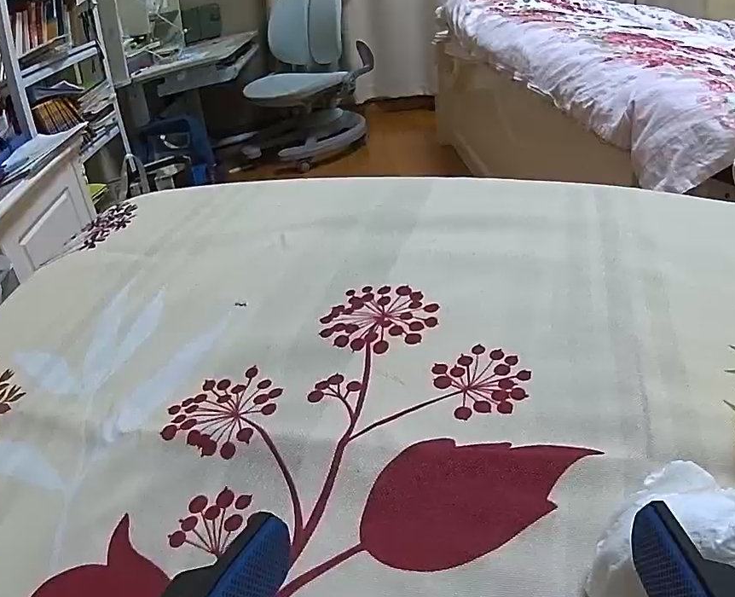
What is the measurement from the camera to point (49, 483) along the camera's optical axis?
0.644ft

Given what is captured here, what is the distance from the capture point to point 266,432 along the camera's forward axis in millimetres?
203

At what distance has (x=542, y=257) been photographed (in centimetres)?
28.2

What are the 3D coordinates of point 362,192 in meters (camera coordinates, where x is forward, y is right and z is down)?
(0.382, -0.005, -0.078)

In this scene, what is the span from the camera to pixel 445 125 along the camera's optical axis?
2164 millimetres

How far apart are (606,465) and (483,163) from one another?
1690 millimetres

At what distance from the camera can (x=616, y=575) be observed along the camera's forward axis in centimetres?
11.1

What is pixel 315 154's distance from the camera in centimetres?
222.9

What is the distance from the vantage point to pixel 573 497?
0.518 ft

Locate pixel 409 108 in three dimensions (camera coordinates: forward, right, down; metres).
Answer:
(2.770, 0.201, -1.055)

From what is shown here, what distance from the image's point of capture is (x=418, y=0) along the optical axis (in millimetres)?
2425

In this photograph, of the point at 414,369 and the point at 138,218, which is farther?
the point at 138,218

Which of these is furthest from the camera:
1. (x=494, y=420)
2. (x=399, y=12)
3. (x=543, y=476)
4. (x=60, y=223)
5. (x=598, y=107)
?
(x=399, y=12)

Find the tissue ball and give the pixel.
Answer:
(691,531)

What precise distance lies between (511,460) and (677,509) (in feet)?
0.234

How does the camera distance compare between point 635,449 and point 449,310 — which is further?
point 449,310

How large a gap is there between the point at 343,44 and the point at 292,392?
241.8 centimetres

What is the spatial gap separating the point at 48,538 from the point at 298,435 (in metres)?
0.120
